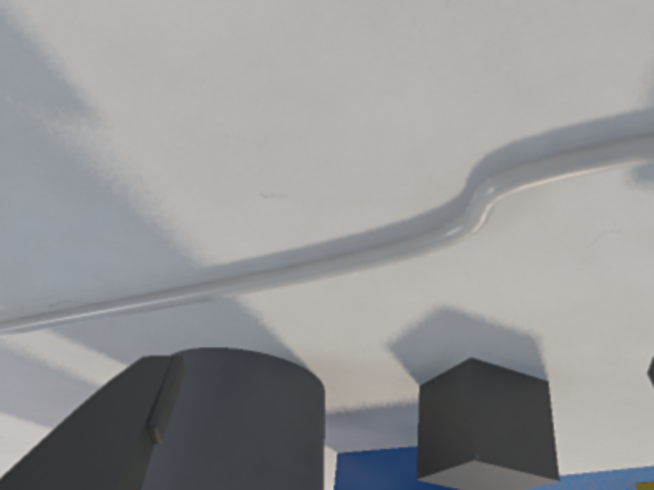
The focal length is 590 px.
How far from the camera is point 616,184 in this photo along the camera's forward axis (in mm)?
108

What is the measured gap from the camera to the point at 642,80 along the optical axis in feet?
0.288

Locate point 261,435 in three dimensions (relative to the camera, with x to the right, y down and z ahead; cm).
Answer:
(-1.9, 5.6, 17.7)

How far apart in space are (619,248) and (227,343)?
0.119 meters

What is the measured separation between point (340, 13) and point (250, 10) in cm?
1.4

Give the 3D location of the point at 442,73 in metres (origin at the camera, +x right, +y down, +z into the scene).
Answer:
(0.018, -0.028, 0.092)

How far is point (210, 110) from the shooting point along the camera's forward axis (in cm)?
10.5

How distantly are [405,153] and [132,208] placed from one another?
0.064 meters

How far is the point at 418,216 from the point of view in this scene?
0.405ft

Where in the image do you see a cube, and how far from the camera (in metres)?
(486, 430), 0.168 metres

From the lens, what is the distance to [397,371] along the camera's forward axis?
194mm

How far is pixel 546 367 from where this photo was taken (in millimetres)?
178

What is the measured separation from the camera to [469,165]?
0.357 ft

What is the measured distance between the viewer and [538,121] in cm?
9.8

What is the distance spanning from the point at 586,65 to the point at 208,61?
0.197 ft

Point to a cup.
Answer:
(234, 484)
